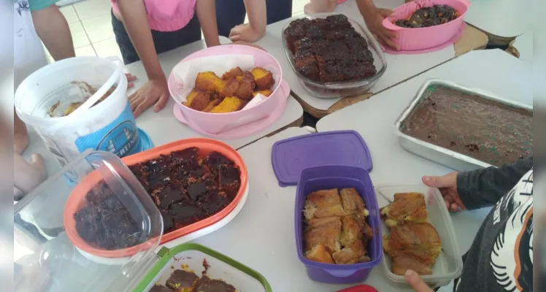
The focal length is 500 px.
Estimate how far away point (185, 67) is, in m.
1.178
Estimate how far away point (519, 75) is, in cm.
120.2
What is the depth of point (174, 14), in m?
1.286
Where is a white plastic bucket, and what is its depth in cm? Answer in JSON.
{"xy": [83, 120], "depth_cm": 87.4}
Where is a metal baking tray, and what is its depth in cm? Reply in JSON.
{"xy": [439, 150], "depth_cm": 97.4}
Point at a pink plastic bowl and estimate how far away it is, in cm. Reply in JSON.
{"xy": [235, 116], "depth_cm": 107.2}
